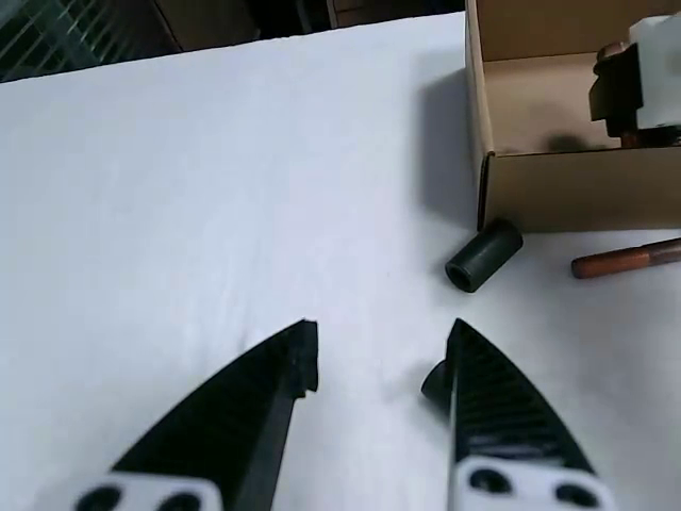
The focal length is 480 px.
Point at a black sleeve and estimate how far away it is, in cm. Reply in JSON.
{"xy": [484, 257], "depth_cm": 21.0}
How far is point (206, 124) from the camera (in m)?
0.340
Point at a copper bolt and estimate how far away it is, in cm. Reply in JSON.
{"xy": [628, 259], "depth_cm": 20.3}
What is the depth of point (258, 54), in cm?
38.5
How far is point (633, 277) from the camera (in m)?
0.209
